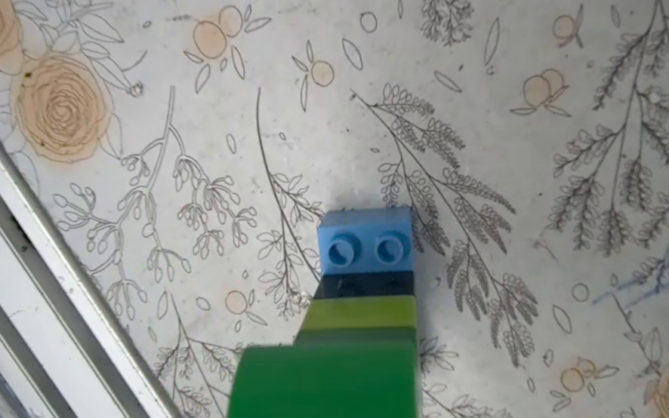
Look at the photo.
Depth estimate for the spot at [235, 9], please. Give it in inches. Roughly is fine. That's 7 in.
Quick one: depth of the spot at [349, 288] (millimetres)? Estimated at 159 mm.
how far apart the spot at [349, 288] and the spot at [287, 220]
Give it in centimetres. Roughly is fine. The distance is about 4 cm.
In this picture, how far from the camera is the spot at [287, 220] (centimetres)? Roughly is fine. The depth is 19 cm.
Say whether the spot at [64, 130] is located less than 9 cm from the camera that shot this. No
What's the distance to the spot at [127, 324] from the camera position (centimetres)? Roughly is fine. I'd say 21 cm.
